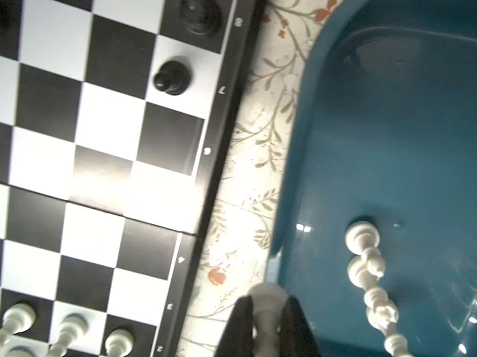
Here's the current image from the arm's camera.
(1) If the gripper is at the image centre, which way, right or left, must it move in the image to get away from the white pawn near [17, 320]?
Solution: right
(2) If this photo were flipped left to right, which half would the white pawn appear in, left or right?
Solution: right
